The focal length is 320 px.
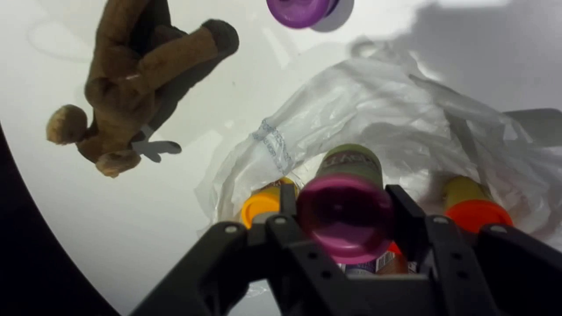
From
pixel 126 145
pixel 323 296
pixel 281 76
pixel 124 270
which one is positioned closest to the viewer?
pixel 323 296

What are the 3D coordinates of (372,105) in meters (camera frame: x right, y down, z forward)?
(0.070, -0.042, 0.250)

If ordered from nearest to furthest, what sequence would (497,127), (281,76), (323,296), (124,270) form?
1. (323,296)
2. (497,127)
3. (281,76)
4. (124,270)

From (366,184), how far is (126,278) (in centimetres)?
57.1

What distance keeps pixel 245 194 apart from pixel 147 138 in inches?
6.50

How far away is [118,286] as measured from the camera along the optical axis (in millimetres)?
607

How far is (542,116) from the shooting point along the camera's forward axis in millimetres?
254

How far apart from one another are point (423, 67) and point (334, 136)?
0.298ft

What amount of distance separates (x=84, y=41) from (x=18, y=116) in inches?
7.55

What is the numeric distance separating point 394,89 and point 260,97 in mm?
133

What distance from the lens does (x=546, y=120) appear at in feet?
0.835

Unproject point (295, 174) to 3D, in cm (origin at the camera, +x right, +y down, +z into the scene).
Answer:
(1.4, 1.5, 34.2)

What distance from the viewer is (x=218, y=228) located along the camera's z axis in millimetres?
118

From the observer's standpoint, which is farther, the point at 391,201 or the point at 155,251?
the point at 155,251

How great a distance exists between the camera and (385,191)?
6.16 inches

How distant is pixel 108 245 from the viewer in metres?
0.542

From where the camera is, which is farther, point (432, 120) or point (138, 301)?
point (138, 301)

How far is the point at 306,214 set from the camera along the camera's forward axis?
16.1 cm

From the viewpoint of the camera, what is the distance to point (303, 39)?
280 millimetres

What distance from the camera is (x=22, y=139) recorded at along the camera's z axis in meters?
0.469

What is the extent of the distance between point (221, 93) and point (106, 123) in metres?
0.113

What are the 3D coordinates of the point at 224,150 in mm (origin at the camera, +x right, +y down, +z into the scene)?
(-65, -11, 365)

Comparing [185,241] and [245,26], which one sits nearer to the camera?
[245,26]
